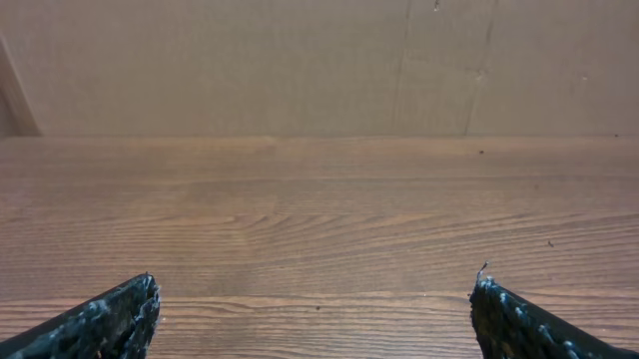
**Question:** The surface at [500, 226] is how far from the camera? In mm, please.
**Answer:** The surface at [500, 226] sits about 386 mm away.

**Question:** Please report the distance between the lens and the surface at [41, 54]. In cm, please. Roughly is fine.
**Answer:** 53 cm.

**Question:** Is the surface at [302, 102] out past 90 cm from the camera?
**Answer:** no

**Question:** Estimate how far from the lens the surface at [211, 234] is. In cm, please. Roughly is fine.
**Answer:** Around 37 cm.

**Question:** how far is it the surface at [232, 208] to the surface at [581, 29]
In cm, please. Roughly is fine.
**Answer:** 64 cm

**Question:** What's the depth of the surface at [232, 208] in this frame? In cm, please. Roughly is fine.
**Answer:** The surface at [232, 208] sits about 41 cm away.

